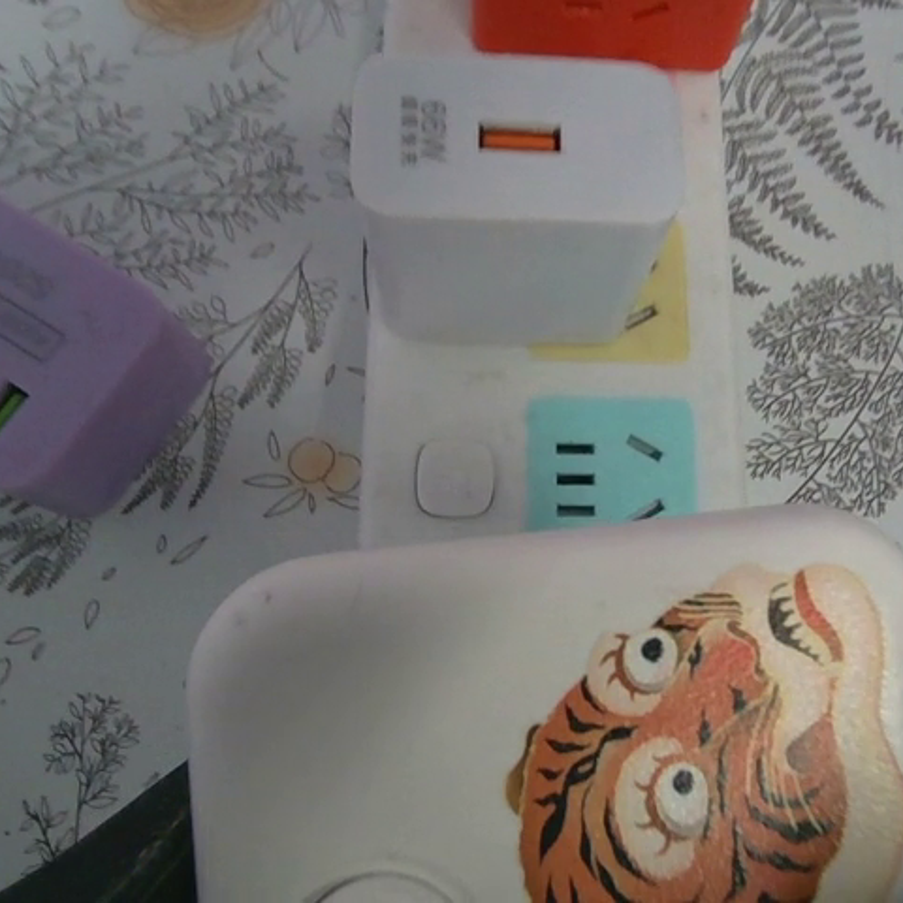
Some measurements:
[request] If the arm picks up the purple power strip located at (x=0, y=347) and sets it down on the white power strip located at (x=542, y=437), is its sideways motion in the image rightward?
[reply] Yes
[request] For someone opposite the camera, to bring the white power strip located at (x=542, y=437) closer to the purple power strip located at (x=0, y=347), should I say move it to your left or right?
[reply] Right
